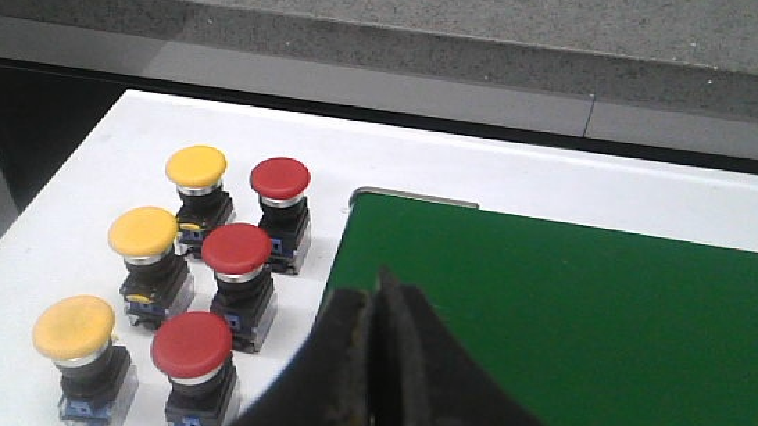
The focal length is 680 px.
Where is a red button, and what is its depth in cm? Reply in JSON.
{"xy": [192, 344], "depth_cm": 33.5}
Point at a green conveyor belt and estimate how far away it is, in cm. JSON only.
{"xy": [664, 351], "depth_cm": 34.5}
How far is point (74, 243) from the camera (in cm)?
48.1
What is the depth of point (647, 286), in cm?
37.7
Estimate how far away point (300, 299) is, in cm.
45.2
